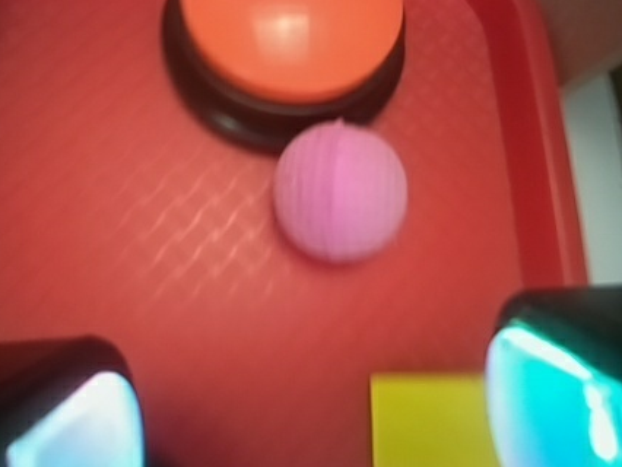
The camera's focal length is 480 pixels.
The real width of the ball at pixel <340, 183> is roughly 1.6 inches.
